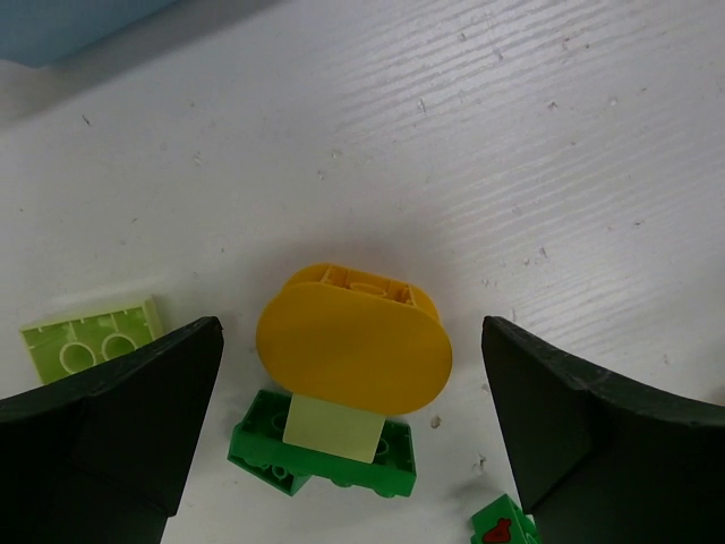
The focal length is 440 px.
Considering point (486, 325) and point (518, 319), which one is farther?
point (518, 319)

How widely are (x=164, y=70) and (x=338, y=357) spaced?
115 mm

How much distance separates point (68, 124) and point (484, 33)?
149 millimetres

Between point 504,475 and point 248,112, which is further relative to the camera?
point 504,475

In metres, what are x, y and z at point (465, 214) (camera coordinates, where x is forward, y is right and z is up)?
(0.160, 0.036, 0.023)

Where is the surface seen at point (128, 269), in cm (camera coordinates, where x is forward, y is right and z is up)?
(16.9, -9.1, 0.4)

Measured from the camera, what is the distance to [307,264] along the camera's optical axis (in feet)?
0.545

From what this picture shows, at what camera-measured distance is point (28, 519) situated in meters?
0.069

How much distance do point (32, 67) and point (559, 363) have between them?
0.188 meters

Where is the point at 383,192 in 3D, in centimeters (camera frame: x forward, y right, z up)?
(15.9, 0.6, 3.1)

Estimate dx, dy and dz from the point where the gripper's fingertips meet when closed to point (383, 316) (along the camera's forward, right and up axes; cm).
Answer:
(-1.3, 1.1, 0.4)

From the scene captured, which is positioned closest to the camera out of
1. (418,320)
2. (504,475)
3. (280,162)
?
(418,320)

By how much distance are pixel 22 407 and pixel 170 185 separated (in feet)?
0.334

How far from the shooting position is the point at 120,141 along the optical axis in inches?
6.24

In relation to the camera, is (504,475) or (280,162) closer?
(280,162)

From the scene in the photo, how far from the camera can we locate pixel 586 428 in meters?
0.080

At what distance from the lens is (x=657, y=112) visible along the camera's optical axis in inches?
5.91

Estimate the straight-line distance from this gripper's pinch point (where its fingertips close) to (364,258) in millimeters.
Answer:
29

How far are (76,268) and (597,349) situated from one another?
0.668ft

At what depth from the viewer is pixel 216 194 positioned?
16.2 cm

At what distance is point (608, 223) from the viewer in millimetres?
159

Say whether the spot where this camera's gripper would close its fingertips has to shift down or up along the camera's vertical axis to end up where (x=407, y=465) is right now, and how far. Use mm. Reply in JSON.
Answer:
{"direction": "down", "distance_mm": 50}

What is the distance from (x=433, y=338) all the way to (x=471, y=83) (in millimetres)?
87

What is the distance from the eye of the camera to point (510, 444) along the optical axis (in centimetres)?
12.3

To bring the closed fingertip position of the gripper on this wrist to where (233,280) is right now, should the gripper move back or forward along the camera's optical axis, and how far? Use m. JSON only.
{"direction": "forward", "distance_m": 0.019}

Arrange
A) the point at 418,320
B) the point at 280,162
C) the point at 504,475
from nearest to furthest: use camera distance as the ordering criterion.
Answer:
the point at 418,320
the point at 280,162
the point at 504,475

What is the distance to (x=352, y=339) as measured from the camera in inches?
5.46
